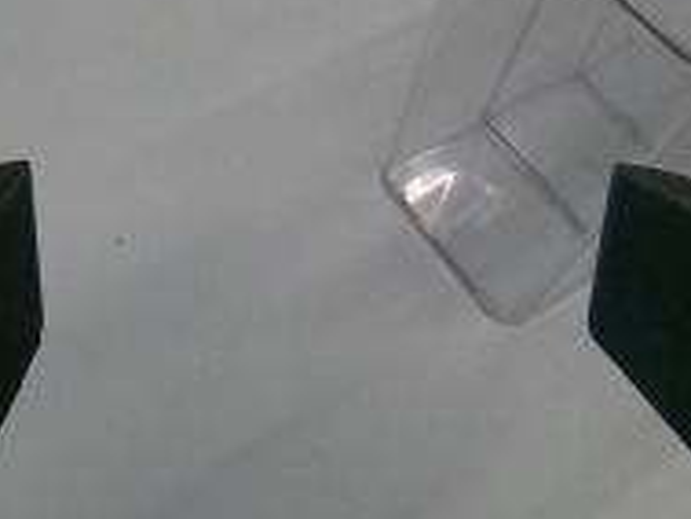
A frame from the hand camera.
Prompt: How far off is the divided bin located at (x=678, y=1) from whoever took this picture in centimetres? No need to be exact. Leave out the unit.
Response: 19

Prompt: Pick the farther one: point (x=140, y=5) or point (x=652, y=436).
Response: point (x=140, y=5)

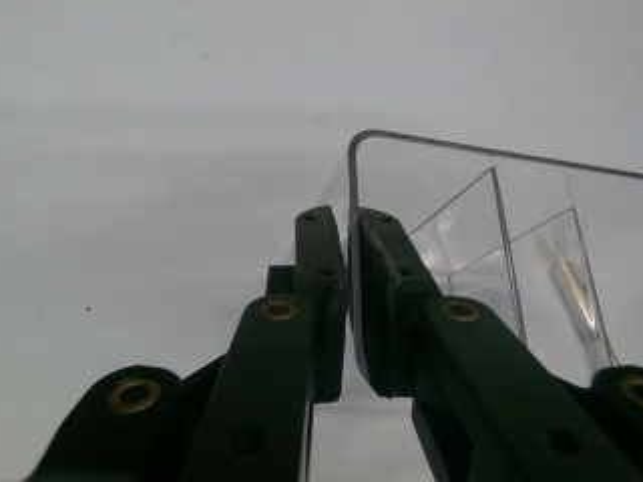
Prompt: How far off is point (x=111, y=268) from whoever took this picture in centimetres? No need to be exact. Leave out the unit.
Response: 17

Prompt: Pick the farther one: point (x=278, y=175) or the organizer located at (x=539, y=262).
Response: organizer located at (x=539, y=262)

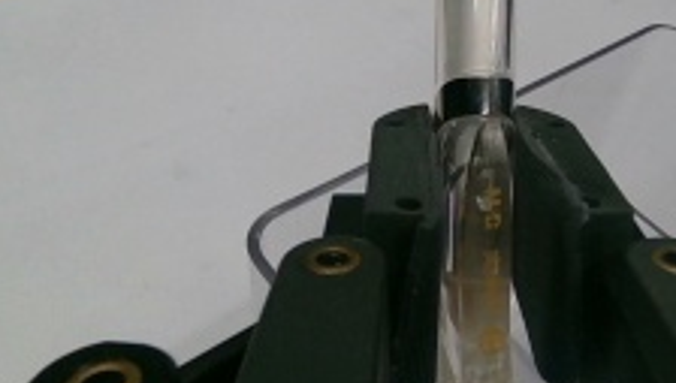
Prompt: How far off is the pen located at (x=478, y=22) from whoever took this picture in centimetres? No need to be exact. Leave out the unit.
Response: 11

Prompt: Pick the farther one: point (x=191, y=215) or point (x=387, y=7).
Response: point (x=387, y=7)

